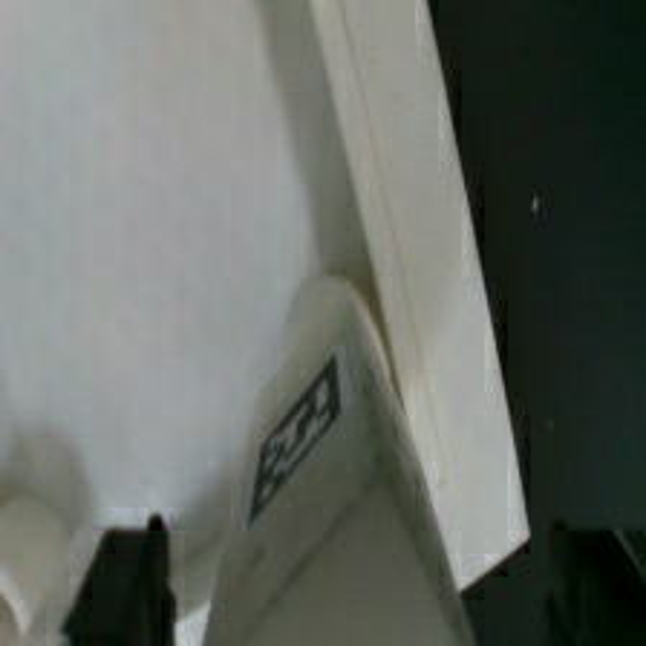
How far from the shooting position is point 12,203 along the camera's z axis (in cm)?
15.0

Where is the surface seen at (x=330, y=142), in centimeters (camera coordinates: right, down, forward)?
(0.1, -3.3, 15.0)

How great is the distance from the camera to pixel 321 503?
6.5 centimetres

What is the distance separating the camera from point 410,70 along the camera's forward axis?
0.121 meters

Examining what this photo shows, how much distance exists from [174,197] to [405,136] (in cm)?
7.7

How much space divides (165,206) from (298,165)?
0.044 metres

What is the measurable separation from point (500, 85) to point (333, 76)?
63 mm

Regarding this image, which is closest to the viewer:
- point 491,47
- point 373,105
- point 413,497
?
point 413,497

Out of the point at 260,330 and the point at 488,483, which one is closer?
the point at 488,483

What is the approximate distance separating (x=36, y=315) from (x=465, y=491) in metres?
0.144

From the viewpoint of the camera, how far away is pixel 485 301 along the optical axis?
5.11 inches

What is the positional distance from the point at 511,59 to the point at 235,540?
124 mm

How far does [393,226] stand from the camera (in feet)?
0.415

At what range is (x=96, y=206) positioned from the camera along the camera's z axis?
150mm

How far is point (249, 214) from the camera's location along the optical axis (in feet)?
0.498

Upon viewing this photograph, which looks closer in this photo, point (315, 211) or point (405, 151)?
point (405, 151)

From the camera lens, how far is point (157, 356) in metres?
0.157

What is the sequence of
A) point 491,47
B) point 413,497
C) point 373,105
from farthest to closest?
point 491,47
point 373,105
point 413,497

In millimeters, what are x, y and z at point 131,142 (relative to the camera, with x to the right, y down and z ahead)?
(-64, -32, 148)

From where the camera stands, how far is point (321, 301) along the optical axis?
0.141m

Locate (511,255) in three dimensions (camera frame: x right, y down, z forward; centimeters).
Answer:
(6.3, -1.2, 15.7)

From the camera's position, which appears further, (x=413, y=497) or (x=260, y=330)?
(x=260, y=330)

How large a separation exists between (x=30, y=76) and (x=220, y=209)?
2.51 inches
